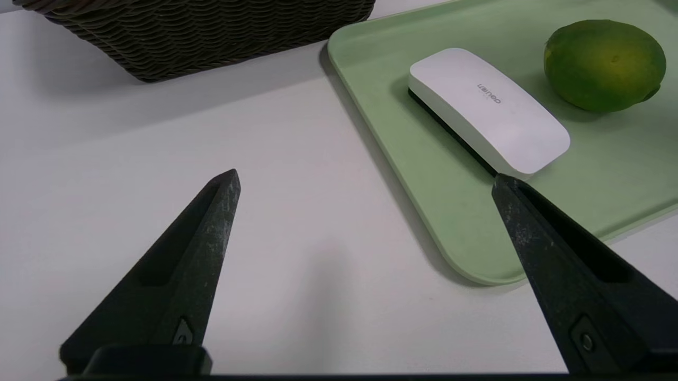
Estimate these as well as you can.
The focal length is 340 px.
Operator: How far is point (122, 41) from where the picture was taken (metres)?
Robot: 0.251 m.
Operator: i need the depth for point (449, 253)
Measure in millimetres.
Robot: 220 mm.
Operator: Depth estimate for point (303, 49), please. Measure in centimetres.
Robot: 33.3 cm.
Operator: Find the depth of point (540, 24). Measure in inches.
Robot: 13.9 in.
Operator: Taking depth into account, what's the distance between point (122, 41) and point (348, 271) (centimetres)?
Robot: 23.6 cm.
